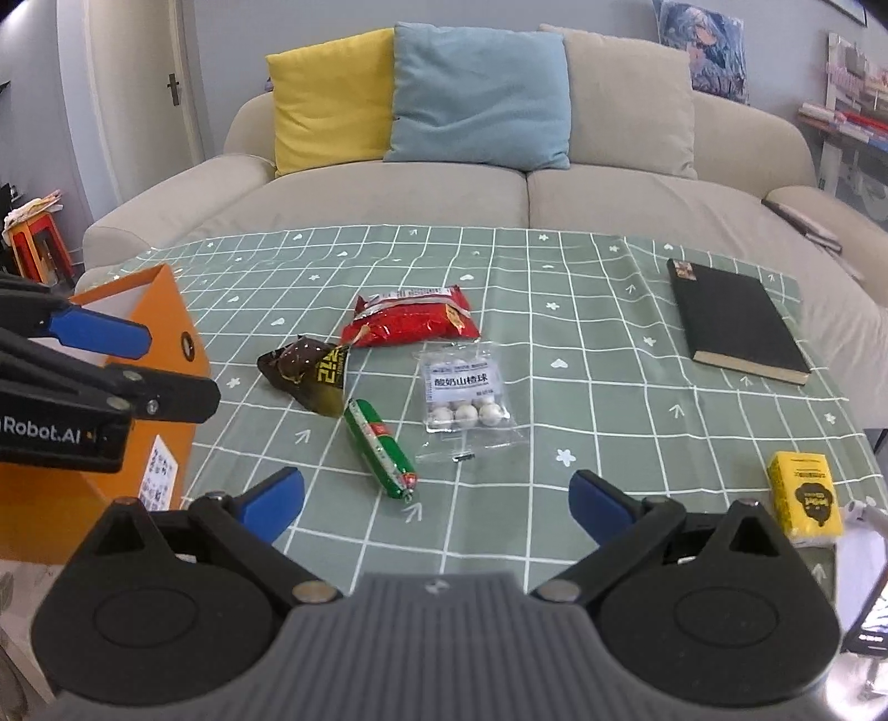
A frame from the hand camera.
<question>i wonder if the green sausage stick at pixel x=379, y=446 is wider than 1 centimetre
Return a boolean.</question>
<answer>True</answer>
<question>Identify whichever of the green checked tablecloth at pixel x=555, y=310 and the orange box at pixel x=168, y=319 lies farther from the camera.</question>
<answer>green checked tablecloth</answer>
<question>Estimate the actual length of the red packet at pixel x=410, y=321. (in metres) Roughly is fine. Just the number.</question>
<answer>0.11</answer>
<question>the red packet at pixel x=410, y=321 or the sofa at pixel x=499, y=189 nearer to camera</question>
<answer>red packet</answer>
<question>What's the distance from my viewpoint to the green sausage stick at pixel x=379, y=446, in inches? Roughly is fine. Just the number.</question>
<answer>10</answer>
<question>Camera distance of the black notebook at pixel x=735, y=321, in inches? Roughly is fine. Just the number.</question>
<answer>14</answer>
